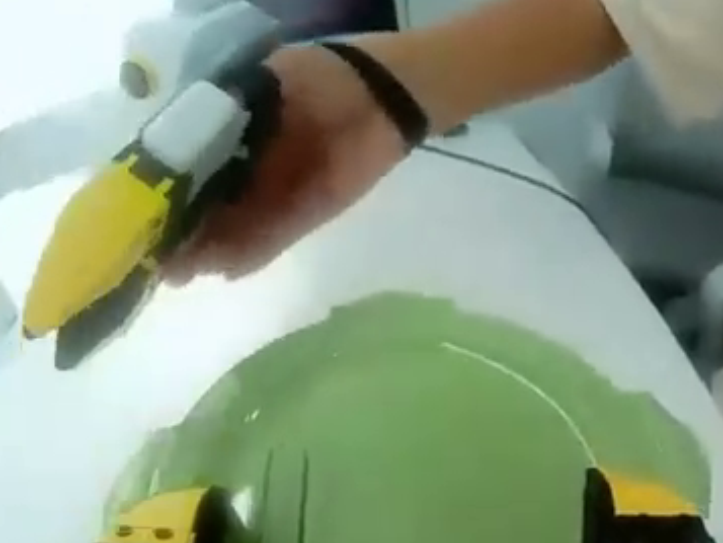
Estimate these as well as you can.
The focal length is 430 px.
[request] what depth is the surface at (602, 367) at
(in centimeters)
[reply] 23.1 cm.
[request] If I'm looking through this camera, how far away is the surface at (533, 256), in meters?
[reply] 0.344 m.
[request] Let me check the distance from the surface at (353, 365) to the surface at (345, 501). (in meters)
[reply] 0.048 m.
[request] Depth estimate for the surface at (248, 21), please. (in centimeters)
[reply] 16.7 cm.
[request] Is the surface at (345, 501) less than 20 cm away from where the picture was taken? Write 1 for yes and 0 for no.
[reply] 1
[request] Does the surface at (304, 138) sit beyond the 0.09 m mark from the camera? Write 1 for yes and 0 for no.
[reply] 1
